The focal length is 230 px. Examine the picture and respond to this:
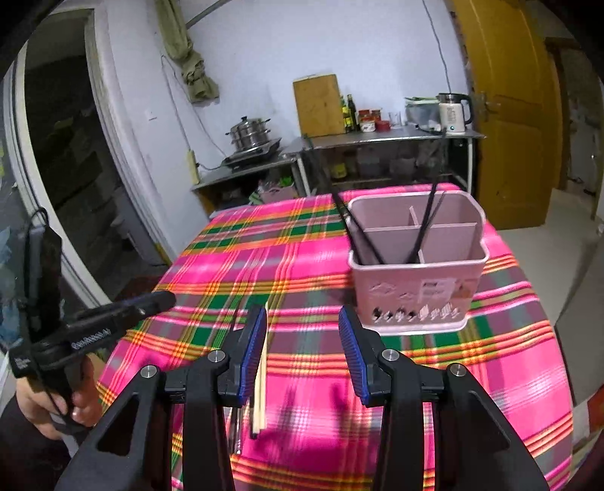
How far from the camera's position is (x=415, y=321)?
0.246 metres

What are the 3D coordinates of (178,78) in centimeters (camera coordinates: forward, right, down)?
(115.6, -89.8, -128.7)

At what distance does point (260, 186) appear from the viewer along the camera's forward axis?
142.9cm

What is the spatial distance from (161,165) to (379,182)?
56.14 inches

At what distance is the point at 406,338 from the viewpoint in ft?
0.823

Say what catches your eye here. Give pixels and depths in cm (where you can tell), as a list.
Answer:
- pink utensil holder (419, 267): 19.6 cm
- kettle (453, 111): 85.9 cm
- pink plaid table (510, 359)
- yellow door (510, 113)
- pot (249, 132): 130.2 cm

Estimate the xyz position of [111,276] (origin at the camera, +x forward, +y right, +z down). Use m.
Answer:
(2.224, -2.422, 0.289)

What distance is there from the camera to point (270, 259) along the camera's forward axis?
462 millimetres

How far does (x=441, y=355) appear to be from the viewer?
0.710 feet

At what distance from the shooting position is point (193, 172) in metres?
1.384

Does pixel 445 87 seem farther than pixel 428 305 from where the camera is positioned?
Yes

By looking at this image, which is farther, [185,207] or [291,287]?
[185,207]

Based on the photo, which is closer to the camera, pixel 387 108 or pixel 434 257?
pixel 434 257

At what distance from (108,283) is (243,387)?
3118 millimetres

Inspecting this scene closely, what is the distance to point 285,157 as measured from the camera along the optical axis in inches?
49.23

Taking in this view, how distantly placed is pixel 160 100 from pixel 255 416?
5.498 feet

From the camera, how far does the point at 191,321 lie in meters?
0.371

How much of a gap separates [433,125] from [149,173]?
171.8 centimetres
